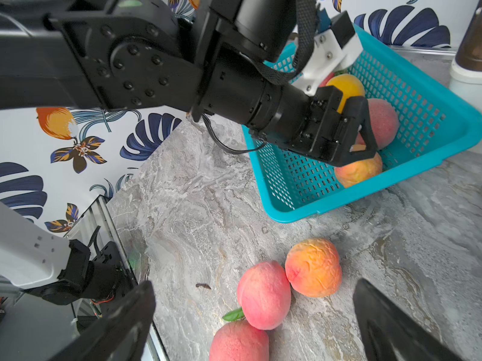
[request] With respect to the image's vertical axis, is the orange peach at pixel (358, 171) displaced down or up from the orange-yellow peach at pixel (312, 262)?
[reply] up
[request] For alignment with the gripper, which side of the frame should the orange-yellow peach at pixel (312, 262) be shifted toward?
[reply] left
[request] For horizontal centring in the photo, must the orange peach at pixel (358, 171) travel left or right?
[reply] left
